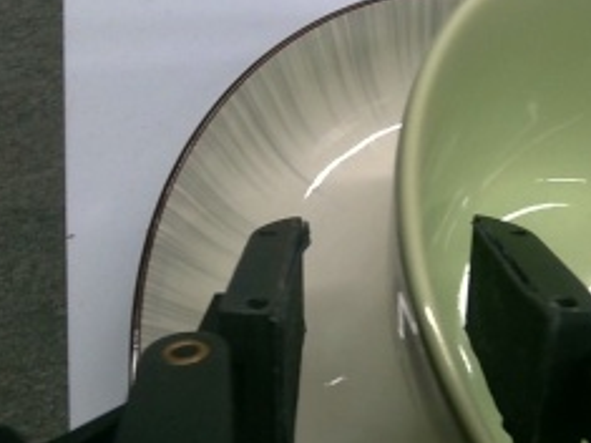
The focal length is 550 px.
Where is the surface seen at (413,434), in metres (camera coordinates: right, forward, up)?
(0.027, 0.122, -0.049)

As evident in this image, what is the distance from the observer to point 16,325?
877 millimetres

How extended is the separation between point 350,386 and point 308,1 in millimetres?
122

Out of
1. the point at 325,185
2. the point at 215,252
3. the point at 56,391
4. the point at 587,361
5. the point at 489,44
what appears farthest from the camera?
the point at 56,391

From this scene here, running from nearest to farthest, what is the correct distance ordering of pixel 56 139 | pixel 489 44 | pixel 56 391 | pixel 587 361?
pixel 587 361 → pixel 489 44 → pixel 56 391 → pixel 56 139

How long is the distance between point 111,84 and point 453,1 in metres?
0.099

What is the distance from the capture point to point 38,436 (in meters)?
0.819

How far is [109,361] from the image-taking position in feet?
0.426

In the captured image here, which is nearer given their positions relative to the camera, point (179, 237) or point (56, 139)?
point (179, 237)

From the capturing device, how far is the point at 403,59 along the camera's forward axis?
0.147m

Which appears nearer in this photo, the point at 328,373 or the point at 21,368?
the point at 328,373

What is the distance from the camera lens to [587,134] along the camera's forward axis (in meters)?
0.133

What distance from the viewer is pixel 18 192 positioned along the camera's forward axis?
3.134 ft

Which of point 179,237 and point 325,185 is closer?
point 179,237

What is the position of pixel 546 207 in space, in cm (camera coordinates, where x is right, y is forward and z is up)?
(6.6, 13.9, 0.4)

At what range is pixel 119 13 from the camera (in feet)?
0.562

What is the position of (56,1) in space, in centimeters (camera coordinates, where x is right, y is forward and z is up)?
(-46.8, 111.1, 43.3)

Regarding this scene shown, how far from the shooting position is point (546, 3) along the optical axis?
0.101 meters

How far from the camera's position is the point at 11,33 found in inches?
42.23

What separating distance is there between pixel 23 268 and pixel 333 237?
89.5cm

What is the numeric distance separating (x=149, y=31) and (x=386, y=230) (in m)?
0.095

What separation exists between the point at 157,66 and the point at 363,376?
106 mm

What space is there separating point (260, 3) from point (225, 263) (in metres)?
0.095
